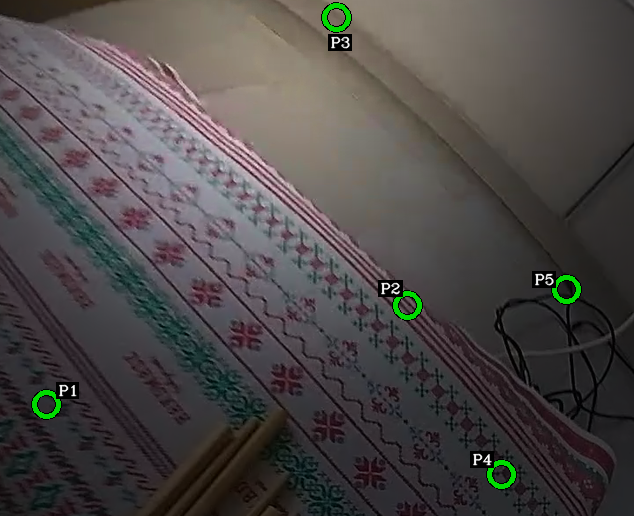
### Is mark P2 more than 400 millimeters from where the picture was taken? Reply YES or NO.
NO.

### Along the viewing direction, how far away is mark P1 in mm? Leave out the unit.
206

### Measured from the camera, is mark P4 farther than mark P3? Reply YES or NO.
NO.

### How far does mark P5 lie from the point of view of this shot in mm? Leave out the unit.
725

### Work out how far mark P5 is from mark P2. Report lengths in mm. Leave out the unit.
536

